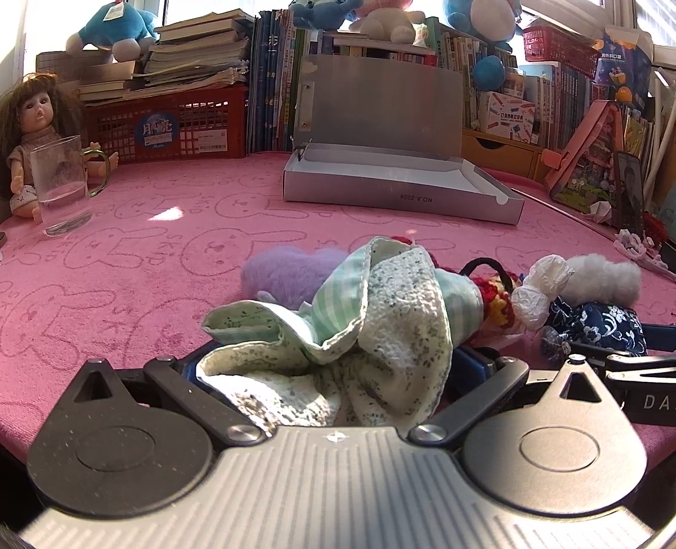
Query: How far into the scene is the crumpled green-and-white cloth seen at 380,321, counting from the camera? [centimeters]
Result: 11.0 cm
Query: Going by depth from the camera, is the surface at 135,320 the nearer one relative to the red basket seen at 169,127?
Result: yep
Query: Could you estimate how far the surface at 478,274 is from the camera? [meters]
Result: 0.244 m
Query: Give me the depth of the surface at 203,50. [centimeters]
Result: 44.3 cm
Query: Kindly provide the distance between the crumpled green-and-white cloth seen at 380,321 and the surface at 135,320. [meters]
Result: 0.151 m
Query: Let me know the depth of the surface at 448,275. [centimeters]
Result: 12.1 cm
